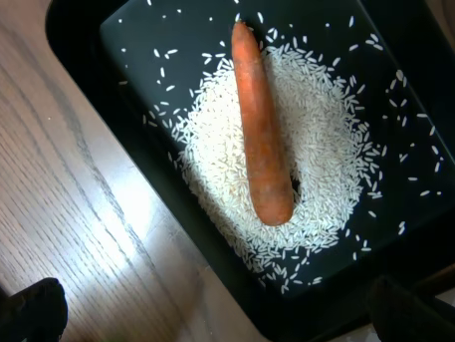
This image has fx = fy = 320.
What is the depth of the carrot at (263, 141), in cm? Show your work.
Actual size ≈ 12.6 cm
Endpoints: (249, 30), (275, 224)
Apparent size = √((275 − 249)² + (224 − 30)²) = 196 px
Distance = focal length × actual size / apparent size = 320 × 12.6 / 196 = 20.6 cm
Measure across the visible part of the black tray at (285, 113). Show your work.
Actual size ≈ 19.1 cm
Endpoints: (155, 190), (436, 25)
Apparent size = √((436 − 155)² + (190 − 25)²) = 326 px
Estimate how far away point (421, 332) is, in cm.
7.2
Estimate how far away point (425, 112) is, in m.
0.218
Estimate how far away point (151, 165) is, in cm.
22.5
